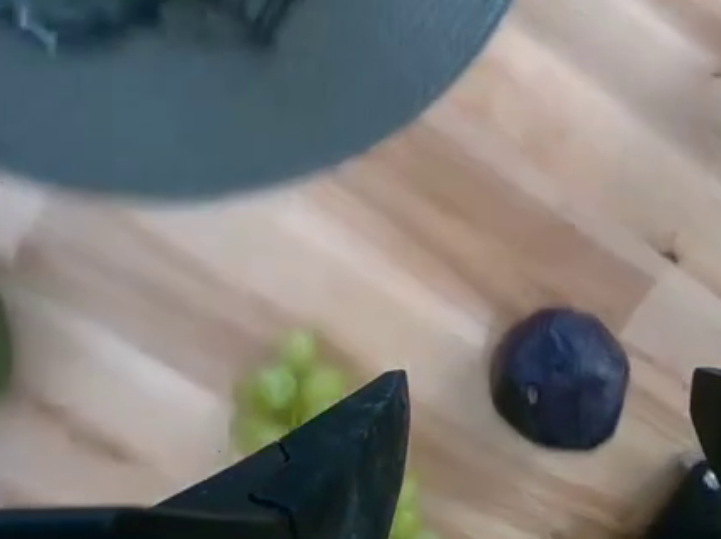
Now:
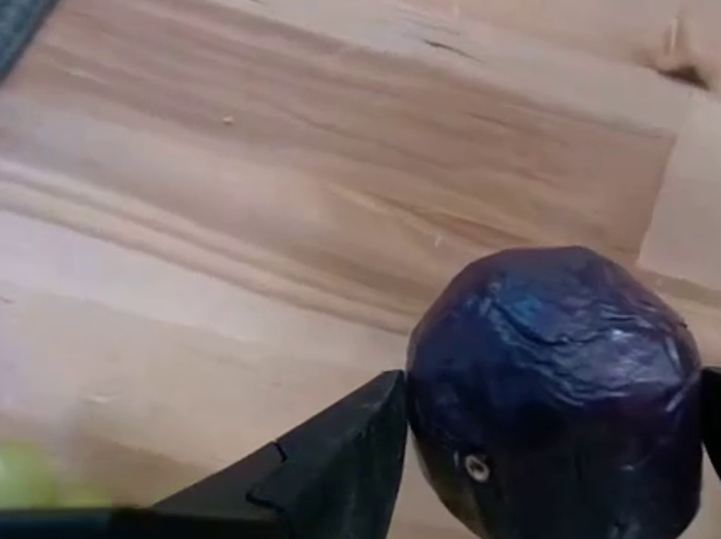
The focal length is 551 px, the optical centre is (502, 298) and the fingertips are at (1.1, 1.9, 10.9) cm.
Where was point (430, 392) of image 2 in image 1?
[519, 359]
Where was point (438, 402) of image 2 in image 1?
[522, 364]
